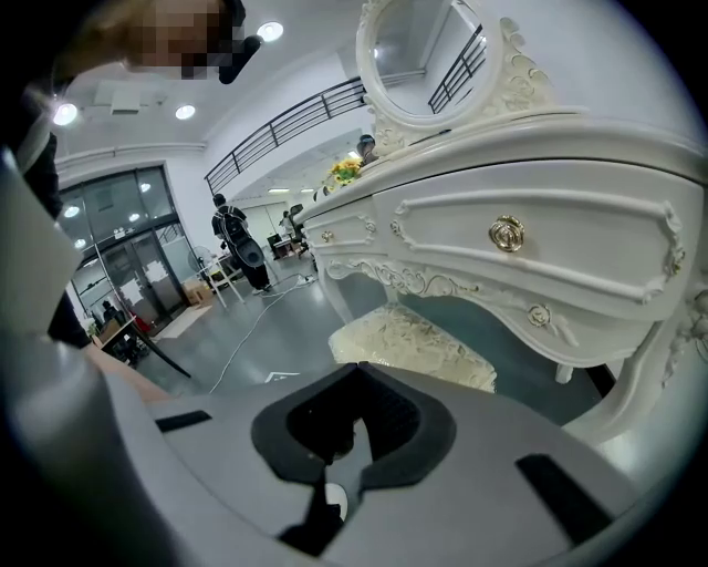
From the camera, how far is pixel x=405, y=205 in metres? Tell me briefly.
Close to 0.22 m.
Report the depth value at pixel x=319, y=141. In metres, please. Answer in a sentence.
It's 3.13 m away.
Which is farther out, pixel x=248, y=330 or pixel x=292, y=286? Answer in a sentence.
Pixel x=292, y=286 is the farther one.
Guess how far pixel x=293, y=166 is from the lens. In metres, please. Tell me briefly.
About 3.84 m from the camera.
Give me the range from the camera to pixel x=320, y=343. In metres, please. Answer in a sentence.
It's roughly 1.12 m from the lens.
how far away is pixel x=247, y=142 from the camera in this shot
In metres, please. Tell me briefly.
Looks like 3.32 m.
